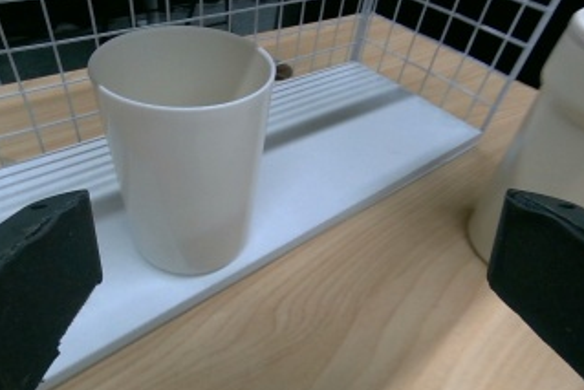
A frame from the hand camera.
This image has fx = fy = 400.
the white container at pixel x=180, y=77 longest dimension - 11.5 centimeters
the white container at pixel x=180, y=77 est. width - 6.1 centimeters
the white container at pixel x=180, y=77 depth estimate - 19.2 centimeters
